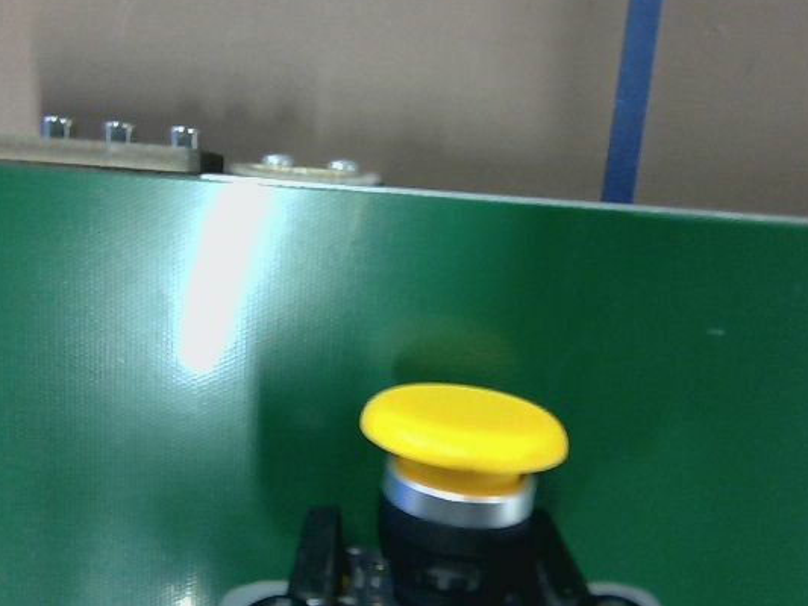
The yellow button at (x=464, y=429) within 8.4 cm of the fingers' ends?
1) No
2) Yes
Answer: 2)
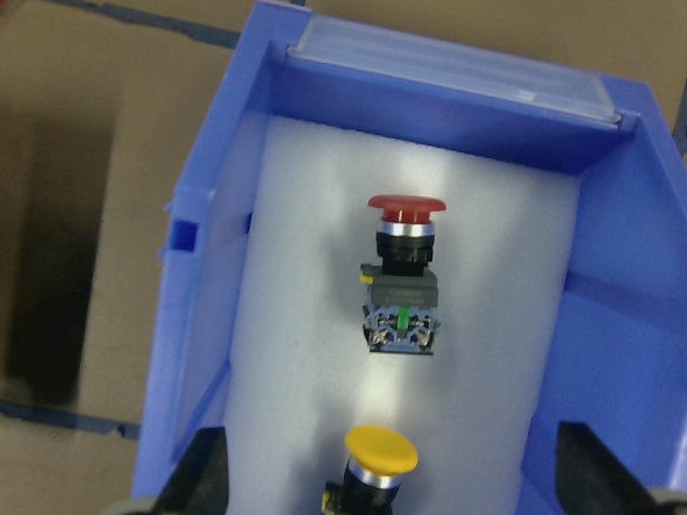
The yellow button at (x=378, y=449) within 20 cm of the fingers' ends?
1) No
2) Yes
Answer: 2)
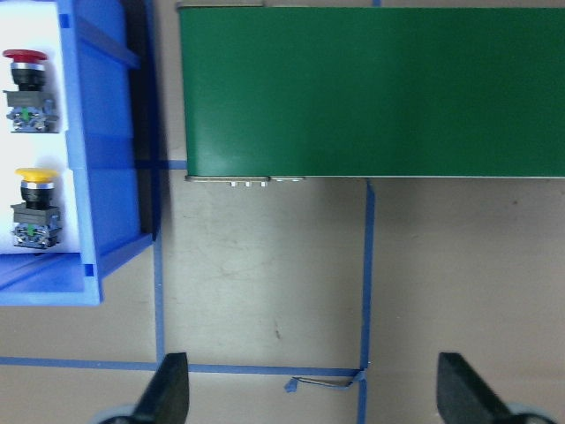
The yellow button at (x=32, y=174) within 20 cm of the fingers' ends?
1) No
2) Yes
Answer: 1)
